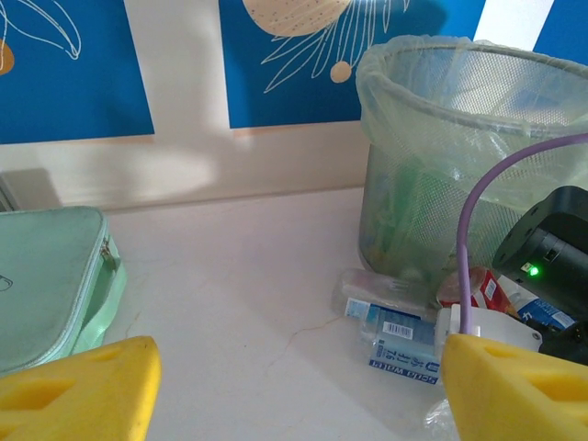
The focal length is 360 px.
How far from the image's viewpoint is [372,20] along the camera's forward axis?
1.806 feet

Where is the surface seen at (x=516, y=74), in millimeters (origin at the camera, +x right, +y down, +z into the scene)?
(298, -195, 479)

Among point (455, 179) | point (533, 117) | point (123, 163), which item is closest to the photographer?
point (455, 179)

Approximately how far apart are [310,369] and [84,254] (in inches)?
12.09

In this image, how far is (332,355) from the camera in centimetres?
44.1

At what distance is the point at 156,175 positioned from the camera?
64.7cm

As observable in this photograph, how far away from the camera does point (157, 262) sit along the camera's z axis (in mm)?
552

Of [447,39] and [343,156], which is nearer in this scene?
[447,39]

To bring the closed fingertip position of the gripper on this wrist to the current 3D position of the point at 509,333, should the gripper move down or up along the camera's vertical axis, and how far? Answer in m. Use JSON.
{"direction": "down", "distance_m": 0.055}

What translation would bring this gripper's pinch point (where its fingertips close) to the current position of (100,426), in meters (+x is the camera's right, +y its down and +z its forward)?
(-0.039, 0.005, -0.025)

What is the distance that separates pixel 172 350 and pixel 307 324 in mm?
171

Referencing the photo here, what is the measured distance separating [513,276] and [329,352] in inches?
10.35

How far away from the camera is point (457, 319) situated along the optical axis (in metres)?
0.289

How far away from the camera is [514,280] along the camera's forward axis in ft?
0.784

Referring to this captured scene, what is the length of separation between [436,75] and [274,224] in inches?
13.32

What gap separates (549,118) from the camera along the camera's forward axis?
0.446 meters

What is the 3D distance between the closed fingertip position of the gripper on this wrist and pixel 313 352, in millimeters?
373

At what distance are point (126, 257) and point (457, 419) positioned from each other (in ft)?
1.828

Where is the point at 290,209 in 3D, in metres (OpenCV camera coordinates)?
(-0.007, -0.020, 0.660)

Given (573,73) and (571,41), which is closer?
(573,73)

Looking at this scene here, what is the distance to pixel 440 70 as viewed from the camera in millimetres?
504

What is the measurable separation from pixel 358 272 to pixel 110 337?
0.327 meters

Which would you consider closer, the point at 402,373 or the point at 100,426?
the point at 100,426

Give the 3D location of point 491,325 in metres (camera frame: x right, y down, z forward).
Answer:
(0.157, 0.084, 0.286)

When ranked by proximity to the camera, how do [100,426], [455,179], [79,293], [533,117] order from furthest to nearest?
[533,117]
[79,293]
[455,179]
[100,426]

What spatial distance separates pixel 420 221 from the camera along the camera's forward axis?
41.7cm

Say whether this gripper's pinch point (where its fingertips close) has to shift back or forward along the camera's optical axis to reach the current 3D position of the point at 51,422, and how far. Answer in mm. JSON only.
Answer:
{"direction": "back", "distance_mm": 36}
